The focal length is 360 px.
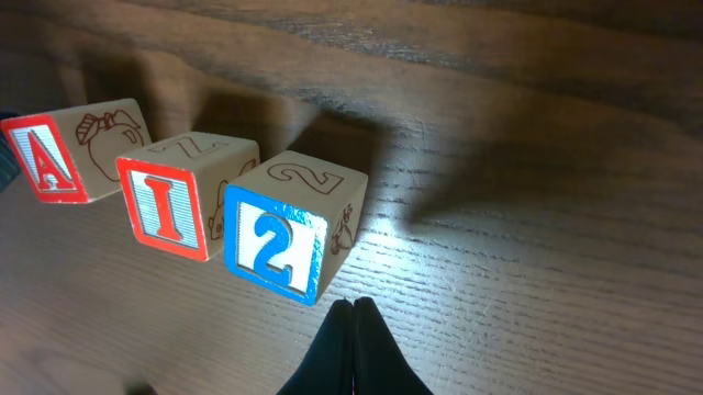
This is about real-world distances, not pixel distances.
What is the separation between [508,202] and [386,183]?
35 millimetres

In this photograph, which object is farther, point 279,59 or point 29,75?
point 29,75

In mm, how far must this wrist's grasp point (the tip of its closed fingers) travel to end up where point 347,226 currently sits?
27

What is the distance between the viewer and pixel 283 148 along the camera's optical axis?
0.12 meters

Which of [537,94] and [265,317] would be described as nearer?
[537,94]

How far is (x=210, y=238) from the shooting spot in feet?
0.34

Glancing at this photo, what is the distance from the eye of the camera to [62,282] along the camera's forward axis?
0.21 metres

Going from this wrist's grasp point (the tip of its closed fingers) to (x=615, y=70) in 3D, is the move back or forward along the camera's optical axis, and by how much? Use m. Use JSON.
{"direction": "back", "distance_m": 0.017}

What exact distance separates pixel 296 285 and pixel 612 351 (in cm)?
9.4

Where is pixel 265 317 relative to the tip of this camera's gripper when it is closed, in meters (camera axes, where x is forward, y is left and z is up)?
(0.060, 0.036, -0.018)

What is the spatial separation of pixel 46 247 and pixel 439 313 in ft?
0.72

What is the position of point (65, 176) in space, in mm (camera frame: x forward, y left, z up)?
(114, 91, 6)

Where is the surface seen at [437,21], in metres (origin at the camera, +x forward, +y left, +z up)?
(0.087, -0.022, 0.043)

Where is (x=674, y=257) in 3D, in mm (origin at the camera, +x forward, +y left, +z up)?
(88, -81, -15)

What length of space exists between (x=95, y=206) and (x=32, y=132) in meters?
0.07

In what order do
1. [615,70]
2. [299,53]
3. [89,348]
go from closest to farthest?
[615,70]
[299,53]
[89,348]

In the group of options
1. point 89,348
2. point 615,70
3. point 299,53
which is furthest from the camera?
point 89,348

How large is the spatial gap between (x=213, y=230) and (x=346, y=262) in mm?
46

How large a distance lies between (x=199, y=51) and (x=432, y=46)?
7.4 cm

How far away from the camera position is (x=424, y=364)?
131mm

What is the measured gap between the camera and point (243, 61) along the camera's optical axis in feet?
0.36

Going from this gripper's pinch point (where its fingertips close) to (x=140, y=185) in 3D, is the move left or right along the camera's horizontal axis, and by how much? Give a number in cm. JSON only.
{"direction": "left", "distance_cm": 6.0}

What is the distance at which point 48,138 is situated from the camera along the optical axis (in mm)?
109

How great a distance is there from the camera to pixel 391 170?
0.11 meters

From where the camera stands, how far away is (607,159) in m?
0.09

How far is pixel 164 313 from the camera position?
183mm
